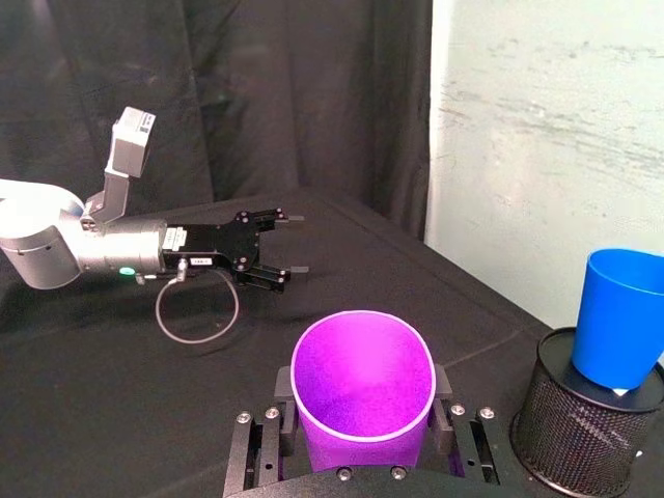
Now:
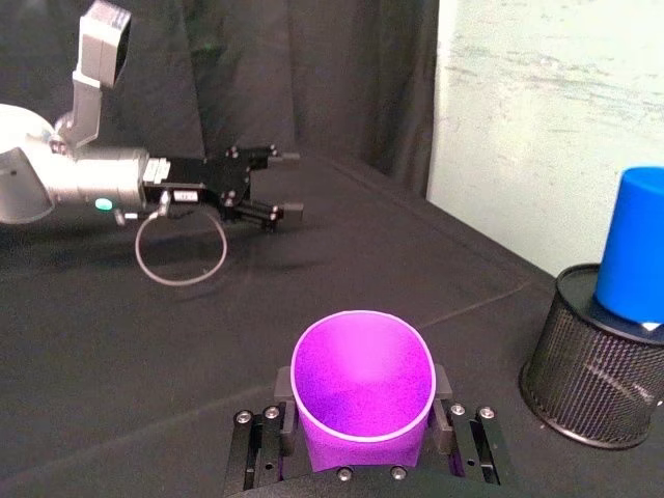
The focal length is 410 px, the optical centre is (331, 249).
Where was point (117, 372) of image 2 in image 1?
[142, 430]
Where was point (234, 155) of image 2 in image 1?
[244, 219]
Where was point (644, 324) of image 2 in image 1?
[615, 389]
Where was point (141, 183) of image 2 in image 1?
[161, 251]
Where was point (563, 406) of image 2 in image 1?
[549, 458]
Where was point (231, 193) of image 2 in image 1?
[243, 259]
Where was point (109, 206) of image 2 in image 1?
[132, 272]
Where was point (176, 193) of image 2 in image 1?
[193, 259]
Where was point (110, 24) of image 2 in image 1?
[139, 128]
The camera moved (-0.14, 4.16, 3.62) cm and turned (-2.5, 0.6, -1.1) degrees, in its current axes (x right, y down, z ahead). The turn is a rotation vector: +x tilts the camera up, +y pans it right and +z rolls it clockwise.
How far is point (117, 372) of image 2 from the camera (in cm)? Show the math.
Match in image 1: (142, 430)
Lens distortion: small
Corrected for the turn = (142, 430) rotated by (2.5, -0.6, 1.1) degrees = (137, 406)
Disparity in y = 406 − 372 = 34 px
Pixels from centre = 406 − 249 = 157 px
Depth = (focal length × move down − pixels from centre × move ahead) / disparity = (410 × 4.16 − 157 × 3.62) / 34 = (1705.6 − 568.34) / 34 = 1137.26 / 34 = 33.4 cm
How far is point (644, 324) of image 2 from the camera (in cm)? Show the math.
Match in image 1: (615, 389)
Lens distortion: small
Corrected for the turn = (615, 389) rotated by (2.5, -0.6, 1.1) degrees = (602, 374)
Disparity in y = 374 − 324 = 50 px
Pixels from centre = 374 − 249 = 125 px
Depth = (focal length × move down − pixels from centre × move ahead) / disparity = (410 × 4.16 − 125 × 3.62) / 50 = (1705.6 − 452.5) / 50 = 1253.1 / 50 = 25.1 cm
